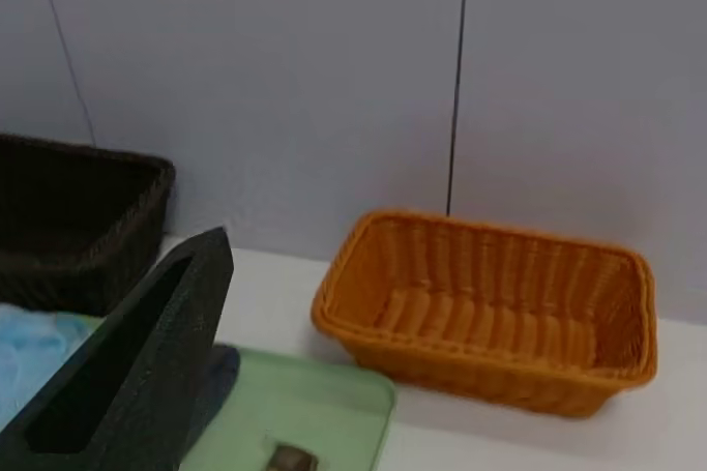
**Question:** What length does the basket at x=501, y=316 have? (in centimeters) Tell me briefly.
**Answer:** Around 29.5 centimeters long.

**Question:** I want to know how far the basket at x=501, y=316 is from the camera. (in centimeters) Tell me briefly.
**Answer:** It's 70.3 centimeters away.

